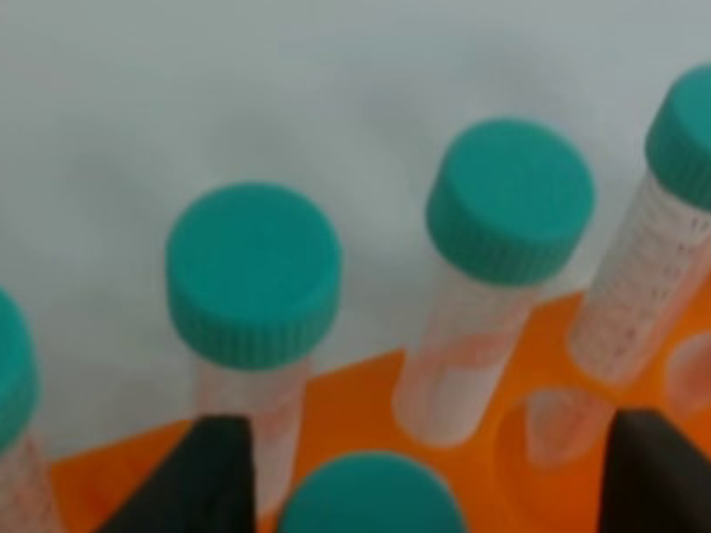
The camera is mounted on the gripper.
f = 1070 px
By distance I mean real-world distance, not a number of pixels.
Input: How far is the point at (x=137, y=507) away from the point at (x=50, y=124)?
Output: Roughly 20.0 cm.
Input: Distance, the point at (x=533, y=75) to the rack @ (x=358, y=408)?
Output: Roughly 16.5 cm.
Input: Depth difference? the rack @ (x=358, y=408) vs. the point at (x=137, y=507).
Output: Roughly 8.2 cm.
